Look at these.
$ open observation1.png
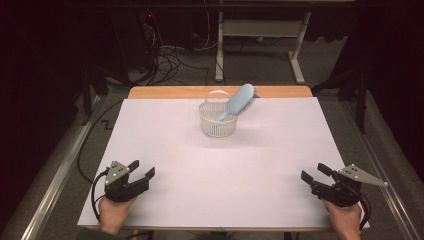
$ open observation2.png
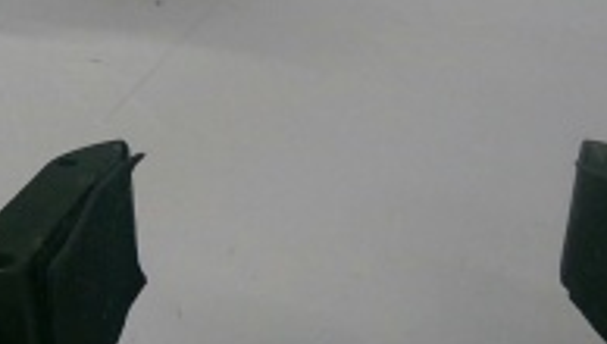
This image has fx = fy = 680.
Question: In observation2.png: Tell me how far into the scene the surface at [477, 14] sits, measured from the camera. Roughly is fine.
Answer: 10 inches

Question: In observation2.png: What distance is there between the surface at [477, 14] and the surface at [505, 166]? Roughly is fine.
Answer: 3 inches

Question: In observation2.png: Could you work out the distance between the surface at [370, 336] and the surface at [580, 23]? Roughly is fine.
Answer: 6 inches

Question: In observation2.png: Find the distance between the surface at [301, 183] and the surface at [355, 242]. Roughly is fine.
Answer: 1 inch

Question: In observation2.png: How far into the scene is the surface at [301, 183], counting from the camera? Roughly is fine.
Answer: 8 inches

